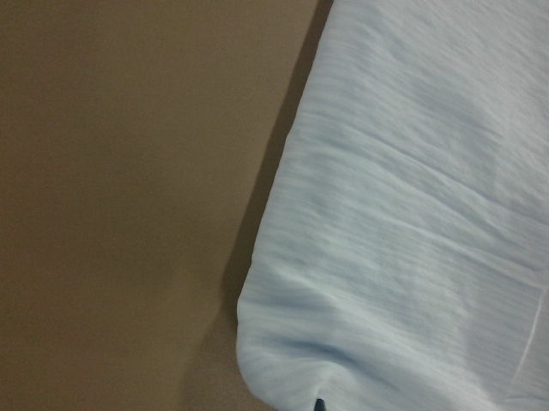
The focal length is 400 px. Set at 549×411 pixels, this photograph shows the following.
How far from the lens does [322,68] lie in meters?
0.18

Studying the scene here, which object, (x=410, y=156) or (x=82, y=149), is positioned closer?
(x=82, y=149)

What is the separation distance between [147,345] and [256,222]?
0.07 meters

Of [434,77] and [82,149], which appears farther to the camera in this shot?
[434,77]

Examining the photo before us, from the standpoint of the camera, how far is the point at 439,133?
0.644ft

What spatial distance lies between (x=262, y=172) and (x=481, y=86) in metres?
0.12

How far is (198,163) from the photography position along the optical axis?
170mm

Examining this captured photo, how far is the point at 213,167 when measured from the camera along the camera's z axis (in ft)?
0.56

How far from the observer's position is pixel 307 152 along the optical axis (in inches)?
6.96

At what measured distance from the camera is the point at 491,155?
0.671ft

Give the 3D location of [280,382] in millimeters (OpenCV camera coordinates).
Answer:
(2, 67, 154)

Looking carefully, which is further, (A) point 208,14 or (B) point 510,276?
(B) point 510,276

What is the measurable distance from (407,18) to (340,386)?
0.566ft

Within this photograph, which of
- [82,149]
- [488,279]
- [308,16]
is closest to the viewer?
[82,149]

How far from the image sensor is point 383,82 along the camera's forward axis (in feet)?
0.62

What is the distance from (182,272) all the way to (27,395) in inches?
2.92

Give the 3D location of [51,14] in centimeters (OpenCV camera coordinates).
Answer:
(-8.8, -7.6, 15.6)

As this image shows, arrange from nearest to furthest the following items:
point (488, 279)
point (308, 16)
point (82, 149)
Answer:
point (82, 149) → point (308, 16) → point (488, 279)

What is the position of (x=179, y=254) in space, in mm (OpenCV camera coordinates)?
(-39, 19, 165)

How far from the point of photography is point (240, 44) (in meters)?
0.17

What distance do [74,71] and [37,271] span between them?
0.08 metres

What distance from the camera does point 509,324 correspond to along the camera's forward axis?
0.20 meters

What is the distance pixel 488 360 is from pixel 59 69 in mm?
236
